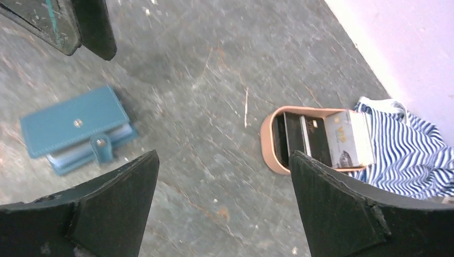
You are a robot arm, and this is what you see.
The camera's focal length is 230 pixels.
If the gripper pushed the wallet sideways away from itself, which way would the wallet slide, right or left, from the camera's view? -> left
Taking x to grow rightward, would the offset dx = x_centre - x_object for the wallet be positive or negative? -> positive
